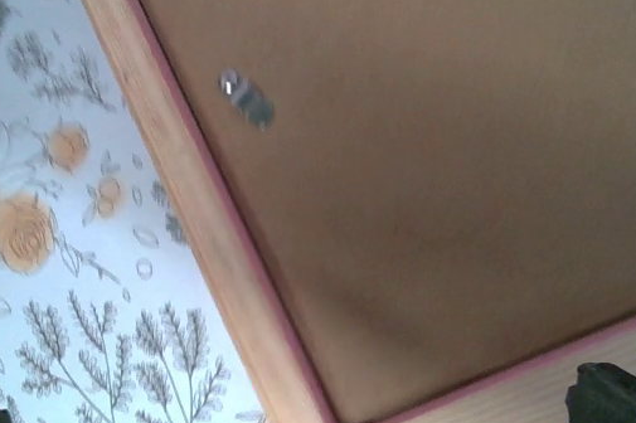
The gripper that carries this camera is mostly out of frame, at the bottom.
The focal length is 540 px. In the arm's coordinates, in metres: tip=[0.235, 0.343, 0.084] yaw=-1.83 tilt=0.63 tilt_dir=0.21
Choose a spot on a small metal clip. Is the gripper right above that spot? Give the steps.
Small metal clip: pixel (242, 92)
Where the gripper would land: (338, 363)
Error right in the image ≈ -0.029 m
Error up in the image ≈ 0.084 m
Image right, in the arm's axes = (cos(yaw), sin(yaw)) = (cos(-1.83), sin(-1.83)) = (-0.256, -0.967)
Image up, in the arm's axes = (-sin(yaw), cos(yaw)) = (0.967, -0.256)
Move = error right * image right + error up * image up = -0.029 * (-0.256, -0.967) + 0.084 * (0.967, -0.256) = (0.089, 0.007) m
Goal = tip + move = (0.235, 0.343) + (0.089, 0.007) = (0.324, 0.350) m
Length of the move = sqrt(0.089^2 + 0.007^2) = 0.089 m
Lined up (within 0.02 m)? 0.089 >= 0.02, so no
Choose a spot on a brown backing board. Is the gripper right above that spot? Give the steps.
Brown backing board: pixel (516, 71)
Where the gripper would land: (338, 363)
Error right in the image ≈ 0.051 m
Error up in the image ≈ 0.081 m
Image right, in the arm's axes = (cos(yaw), sin(yaw)) = (cos(-1.83), sin(-1.83)) = (-0.256, -0.967)
Image up, in the arm's axes = (-sin(yaw), cos(yaw)) = (0.967, -0.256)
Move = error right * image right + error up * image up = 0.051 * (-0.256, -0.967) + 0.081 * (0.967, -0.256) = (0.065, -0.070) m
Goal = tip + move = (0.235, 0.343) + (0.065, -0.070) = (0.300, 0.273) m
Length of the move = sqrt(0.065^2 + (-0.070)^2) = 0.096 m
Lined up (within 0.02 m)? 0.096 >= 0.02, so no
